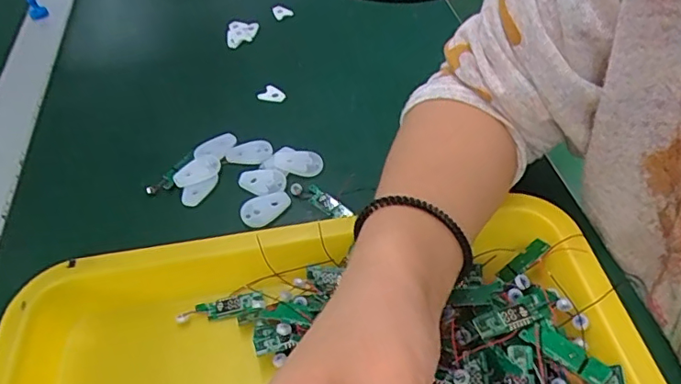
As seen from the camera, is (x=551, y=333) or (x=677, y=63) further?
(x=551, y=333)

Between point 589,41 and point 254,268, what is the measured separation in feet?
0.722

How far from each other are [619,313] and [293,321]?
0.556ft

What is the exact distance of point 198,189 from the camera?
395mm

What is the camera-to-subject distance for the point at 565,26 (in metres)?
0.253

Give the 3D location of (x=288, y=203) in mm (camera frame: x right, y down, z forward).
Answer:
(-37, 8, 380)

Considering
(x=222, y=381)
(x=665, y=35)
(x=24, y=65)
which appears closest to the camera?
(x=665, y=35)

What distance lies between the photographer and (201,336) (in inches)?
12.34

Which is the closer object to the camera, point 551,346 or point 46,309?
point 551,346

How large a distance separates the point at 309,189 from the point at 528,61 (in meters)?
0.175

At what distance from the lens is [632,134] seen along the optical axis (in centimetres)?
26.6

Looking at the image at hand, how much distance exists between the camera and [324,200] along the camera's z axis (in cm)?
37.9

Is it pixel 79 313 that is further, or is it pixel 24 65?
pixel 24 65

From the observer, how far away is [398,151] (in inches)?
11.60

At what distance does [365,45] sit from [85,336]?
0.424m

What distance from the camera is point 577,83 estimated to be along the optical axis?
266mm

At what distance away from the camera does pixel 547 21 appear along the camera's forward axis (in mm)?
267

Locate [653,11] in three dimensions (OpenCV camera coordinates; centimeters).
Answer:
(13.1, -7.6, 22.4)

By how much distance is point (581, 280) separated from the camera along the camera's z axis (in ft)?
0.933

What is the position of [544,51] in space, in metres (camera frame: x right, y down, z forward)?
(0.102, -0.070, 0.268)

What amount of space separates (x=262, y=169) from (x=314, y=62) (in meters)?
0.241

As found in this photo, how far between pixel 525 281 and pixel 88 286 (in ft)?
0.836

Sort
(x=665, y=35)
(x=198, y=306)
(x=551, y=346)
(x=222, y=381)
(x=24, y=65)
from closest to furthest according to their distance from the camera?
1. (x=665, y=35)
2. (x=551, y=346)
3. (x=222, y=381)
4. (x=198, y=306)
5. (x=24, y=65)
